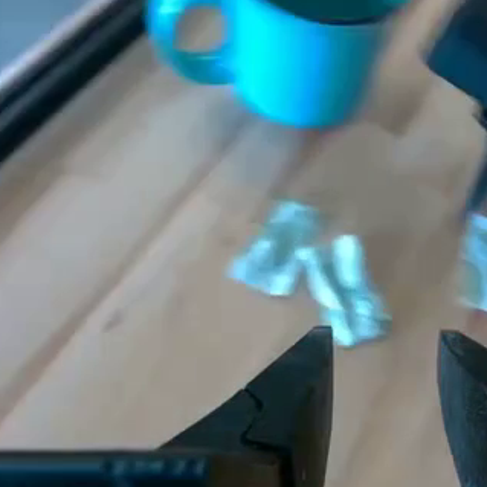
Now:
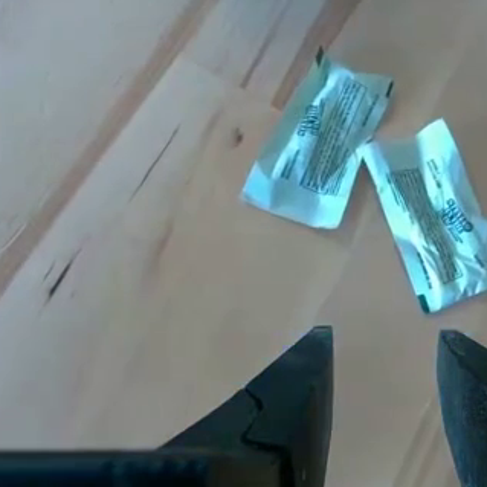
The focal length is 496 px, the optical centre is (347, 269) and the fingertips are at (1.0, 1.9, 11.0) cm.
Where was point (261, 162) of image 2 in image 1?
[242, 254]
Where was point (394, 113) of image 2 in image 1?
[323, 231]
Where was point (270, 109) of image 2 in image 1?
[248, 224]
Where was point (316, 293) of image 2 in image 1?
[272, 337]
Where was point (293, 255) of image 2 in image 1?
[259, 311]
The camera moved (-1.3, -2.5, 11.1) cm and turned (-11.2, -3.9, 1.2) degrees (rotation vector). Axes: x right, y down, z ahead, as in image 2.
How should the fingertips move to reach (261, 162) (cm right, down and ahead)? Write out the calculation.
In image 1: (242, 254)
Lens distortion: small, but the shift is too small to rely on once the turn is undone
Estimated depth ≈ 17.1 cm
Right of the camera = (x − centre x) × depth / focal length = (261 − 347) × 17.1 / 496 = -3.0 cm
Down from the camera = (y − centre y) × depth / focal length = (162 − 269) × 17.1 / 496 = -3.7 cm
From the fingertips = (right, down, depth) − fingertips = (-3.0, -3.7, 17.1) − (1.0, 1.9, 11.0) = (-4.0, -5.6, 6.1) cm
Would the fingertips close on that exact spot? no
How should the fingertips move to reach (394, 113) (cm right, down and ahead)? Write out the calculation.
In image 1: (323, 231)
Lens distortion: small
Without the rotation = (323, 231) rotated by (11.2, 3.9, -1.2) degrees = (355, 131)
Shift in x = 355 − 394 = -39 px
Pixels from centre = 355 − 347 = 8 px
Depth = (focal length × move right − pixels from centre × move ahead) / shift = (496 × (-1.3) − 8 × 11.1) / (-39) = (-644.8 − 88.8) / (-39) = -733.6 / (-39) = 18.8 cm
Right of the camera = (x − centre x) × depth / focal length = (394 − 347) × 18.8 / 496 = 1.8 cm
Down from the camera = (y − centre y) × depth / focal length = (113 − 269) × 18.8 / 496 = -5.9 cm
From the fingertips = (right, down, depth) − fingertips = (1.8, -5.9, 18.8) − (1.0, 1.9, 11.0) = (0.8, -7.8, 7.8) cm
Would the fingertips close on that exact spot? no
